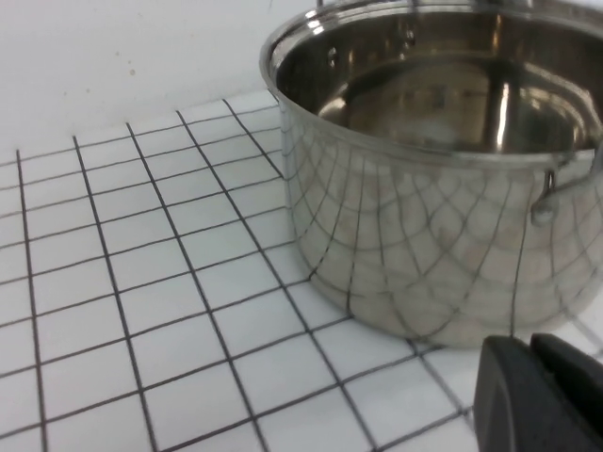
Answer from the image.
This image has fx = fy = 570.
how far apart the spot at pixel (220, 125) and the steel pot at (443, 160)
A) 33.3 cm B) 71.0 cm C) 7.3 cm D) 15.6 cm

A

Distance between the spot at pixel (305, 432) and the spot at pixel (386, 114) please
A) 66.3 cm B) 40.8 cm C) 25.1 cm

C

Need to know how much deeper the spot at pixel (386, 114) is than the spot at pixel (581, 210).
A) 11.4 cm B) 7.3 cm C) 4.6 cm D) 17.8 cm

D

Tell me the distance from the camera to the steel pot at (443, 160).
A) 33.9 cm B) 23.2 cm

B

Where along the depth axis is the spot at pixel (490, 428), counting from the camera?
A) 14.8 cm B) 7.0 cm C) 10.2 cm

C

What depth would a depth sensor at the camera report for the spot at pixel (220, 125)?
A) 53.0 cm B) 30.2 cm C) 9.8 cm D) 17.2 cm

A

